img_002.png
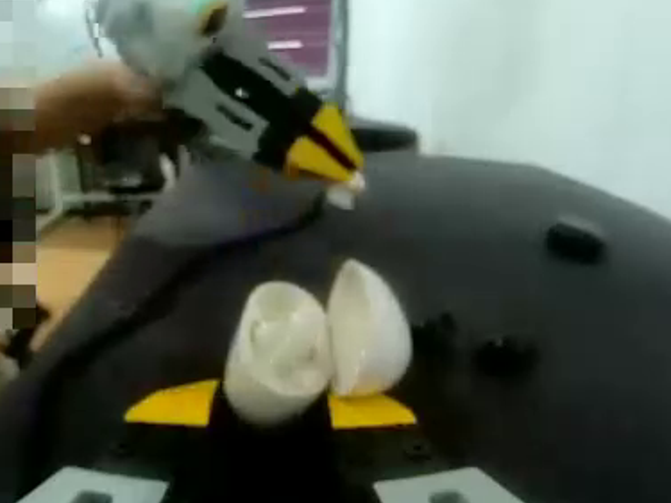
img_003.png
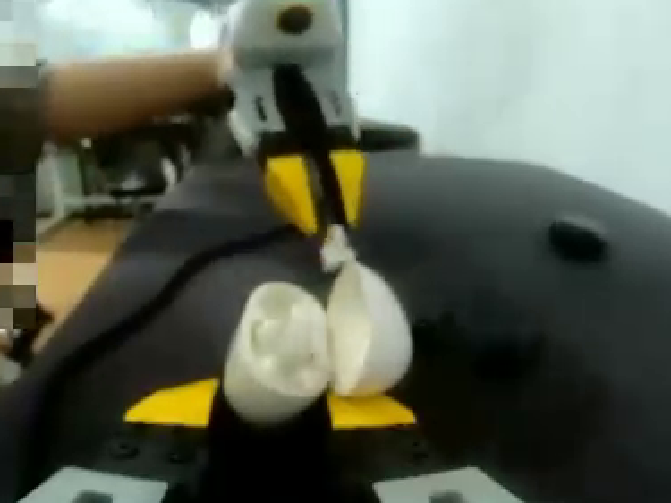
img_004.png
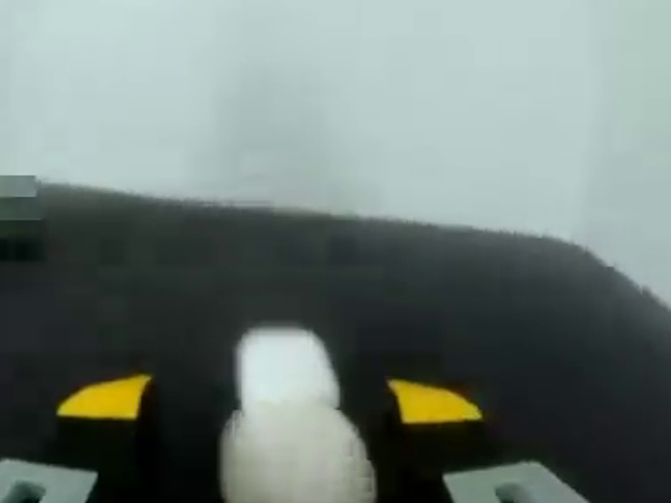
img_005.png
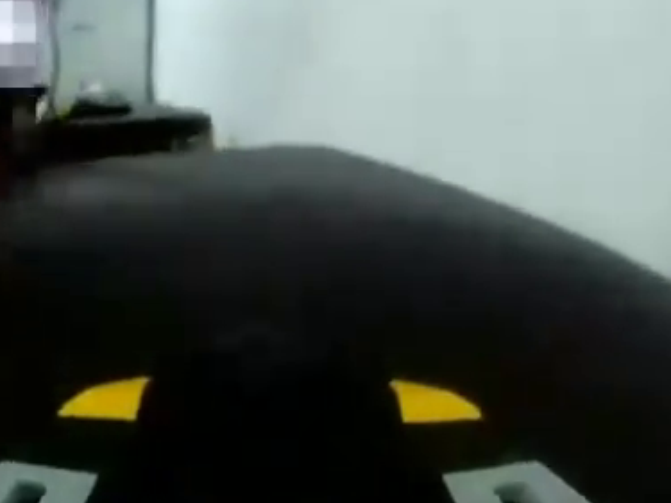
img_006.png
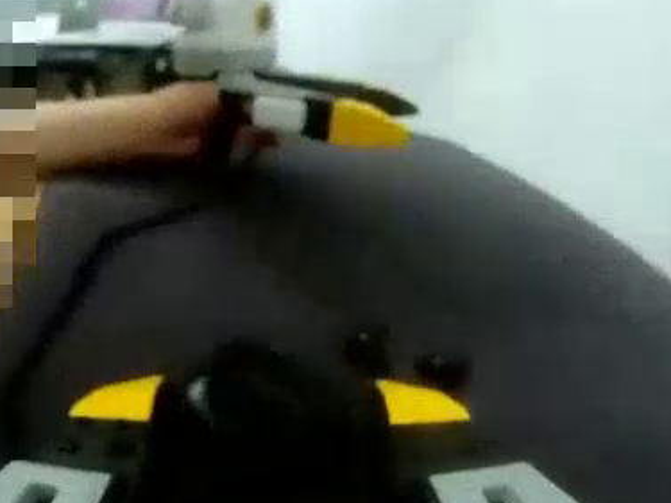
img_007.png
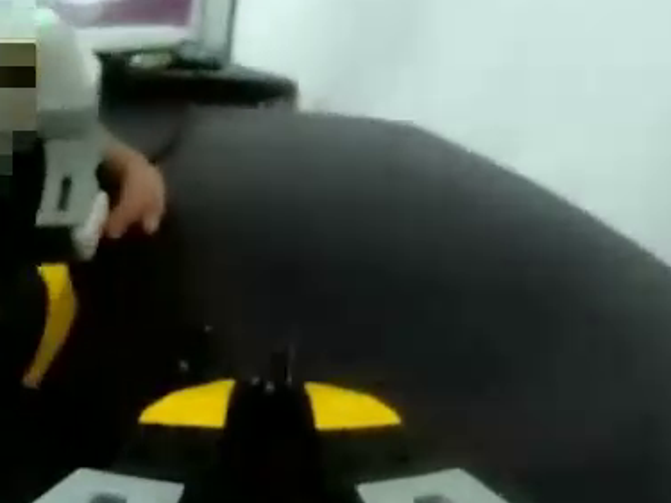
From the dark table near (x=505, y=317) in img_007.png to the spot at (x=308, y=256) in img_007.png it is 5 inches.
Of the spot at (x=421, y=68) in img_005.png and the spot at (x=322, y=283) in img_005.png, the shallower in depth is the spot at (x=322, y=283) in img_005.png.
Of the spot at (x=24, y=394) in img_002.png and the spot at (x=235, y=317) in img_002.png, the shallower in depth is the spot at (x=24, y=394) in img_002.png.
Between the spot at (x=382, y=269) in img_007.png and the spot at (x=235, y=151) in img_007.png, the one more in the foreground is the spot at (x=382, y=269) in img_007.png.
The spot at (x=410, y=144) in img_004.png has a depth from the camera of 21 inches.
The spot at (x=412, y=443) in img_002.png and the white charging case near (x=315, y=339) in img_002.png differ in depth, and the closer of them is the spot at (x=412, y=443) in img_002.png.
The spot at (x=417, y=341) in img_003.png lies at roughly 6 inches from the camera.
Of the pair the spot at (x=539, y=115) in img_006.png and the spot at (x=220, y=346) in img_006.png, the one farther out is the spot at (x=539, y=115) in img_006.png.
